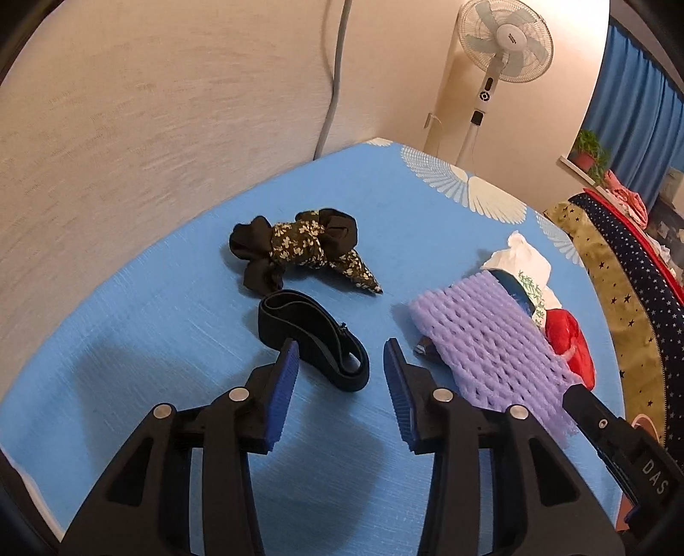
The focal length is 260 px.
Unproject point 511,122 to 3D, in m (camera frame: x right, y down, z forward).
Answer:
(0.884, -0.820, 0.981)

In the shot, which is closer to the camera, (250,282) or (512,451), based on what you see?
(512,451)

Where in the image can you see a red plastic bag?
(569,338)

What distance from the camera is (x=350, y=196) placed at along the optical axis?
26.8 centimetres

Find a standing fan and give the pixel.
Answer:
[500,47]

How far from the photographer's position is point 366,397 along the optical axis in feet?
0.43

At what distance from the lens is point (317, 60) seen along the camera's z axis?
201 millimetres

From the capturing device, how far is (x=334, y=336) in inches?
5.03

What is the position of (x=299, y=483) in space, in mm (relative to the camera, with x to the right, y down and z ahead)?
(-19, 92, 92)

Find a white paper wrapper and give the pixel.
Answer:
(524,257)

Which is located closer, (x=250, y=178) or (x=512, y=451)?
(x=512, y=451)

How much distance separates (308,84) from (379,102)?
0.821 ft

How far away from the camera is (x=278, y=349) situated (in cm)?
13.8

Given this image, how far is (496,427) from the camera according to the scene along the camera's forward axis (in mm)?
62

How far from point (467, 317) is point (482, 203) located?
0.982 ft

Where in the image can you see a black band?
[316, 338]

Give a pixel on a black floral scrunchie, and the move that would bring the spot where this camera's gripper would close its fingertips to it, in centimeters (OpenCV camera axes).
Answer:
[299,244], offset (-2.5, -5.6, 2.6)

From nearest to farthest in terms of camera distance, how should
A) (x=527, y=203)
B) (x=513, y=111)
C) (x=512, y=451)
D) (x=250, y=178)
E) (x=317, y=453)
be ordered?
1. (x=512, y=451)
2. (x=317, y=453)
3. (x=250, y=178)
4. (x=513, y=111)
5. (x=527, y=203)

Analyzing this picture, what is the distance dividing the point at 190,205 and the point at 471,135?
1246 millimetres

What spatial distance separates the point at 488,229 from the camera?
0.31m

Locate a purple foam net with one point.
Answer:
(487, 342)

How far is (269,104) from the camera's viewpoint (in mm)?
189

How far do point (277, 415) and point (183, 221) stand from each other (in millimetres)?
168
